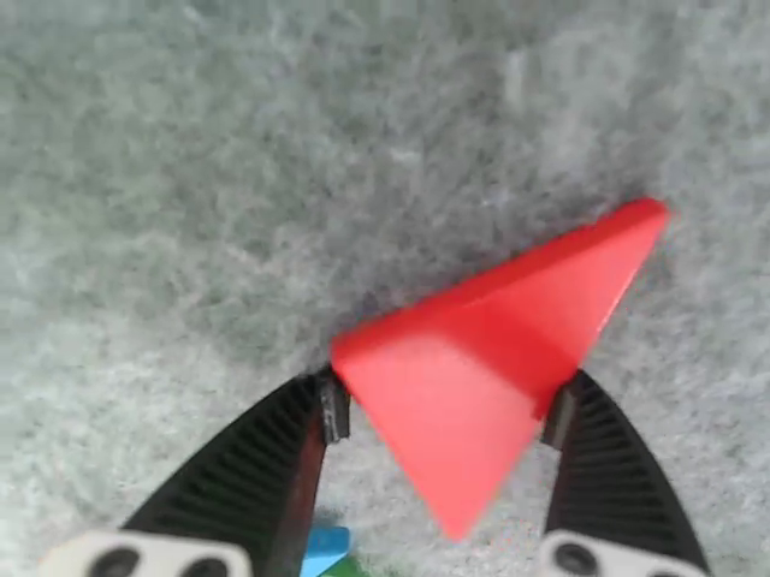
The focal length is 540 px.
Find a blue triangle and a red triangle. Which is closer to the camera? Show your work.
Blue triangle: pixel (327, 541), depth ≈ 14.0 cm
Red triangle: pixel (455, 375), depth ≈ 10.8 cm
Depths: 10.8 < 14.0
Answer: red triangle
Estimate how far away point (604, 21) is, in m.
0.087
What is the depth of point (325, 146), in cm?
9.4
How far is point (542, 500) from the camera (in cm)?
14.3
